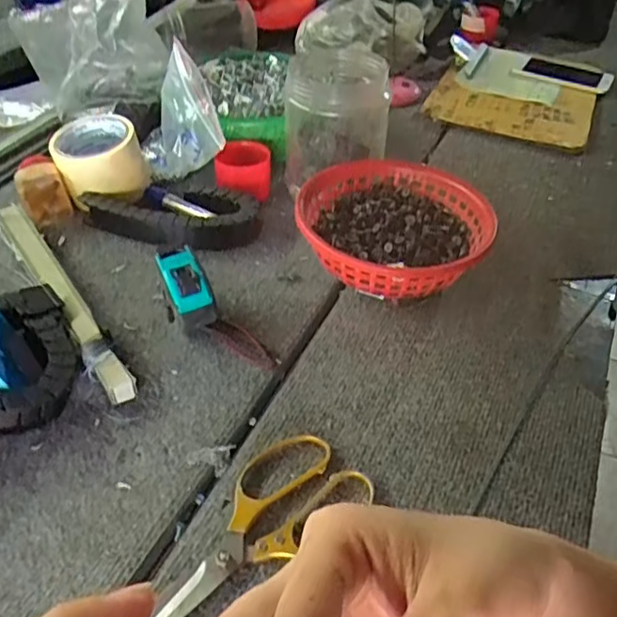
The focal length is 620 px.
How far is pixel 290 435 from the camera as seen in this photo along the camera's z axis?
48.1 centimetres

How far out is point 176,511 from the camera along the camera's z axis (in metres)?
0.431

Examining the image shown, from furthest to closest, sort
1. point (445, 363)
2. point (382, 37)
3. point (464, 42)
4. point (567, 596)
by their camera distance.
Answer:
point (464, 42)
point (382, 37)
point (445, 363)
point (567, 596)

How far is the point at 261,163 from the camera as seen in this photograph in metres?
0.751

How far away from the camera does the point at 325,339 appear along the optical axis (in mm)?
571

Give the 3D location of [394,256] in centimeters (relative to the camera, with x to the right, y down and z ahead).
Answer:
(8.5, -5.1, 60.8)

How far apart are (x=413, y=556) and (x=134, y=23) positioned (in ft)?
2.687

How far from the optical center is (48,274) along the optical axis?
60.6 cm

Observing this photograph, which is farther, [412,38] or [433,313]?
[412,38]

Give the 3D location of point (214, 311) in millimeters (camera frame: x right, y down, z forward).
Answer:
(-85, 3, 558)

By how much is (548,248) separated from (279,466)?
402 mm

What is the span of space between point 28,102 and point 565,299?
0.864 metres

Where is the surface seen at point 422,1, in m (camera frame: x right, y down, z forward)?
(0.250, -0.671, 1.352)

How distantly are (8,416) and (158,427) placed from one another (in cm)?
10.9

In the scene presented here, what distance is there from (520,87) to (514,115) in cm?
15.7

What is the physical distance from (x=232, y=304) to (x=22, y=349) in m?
0.191

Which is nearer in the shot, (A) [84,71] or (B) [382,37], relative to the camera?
(A) [84,71]

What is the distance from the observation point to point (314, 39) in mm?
1120

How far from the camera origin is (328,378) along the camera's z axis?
20.98 inches

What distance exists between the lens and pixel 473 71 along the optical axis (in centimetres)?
112.8

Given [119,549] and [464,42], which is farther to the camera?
[464,42]

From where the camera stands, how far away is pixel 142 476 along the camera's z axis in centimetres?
45.1

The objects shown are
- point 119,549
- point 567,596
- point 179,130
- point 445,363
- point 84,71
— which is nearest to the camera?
point 567,596
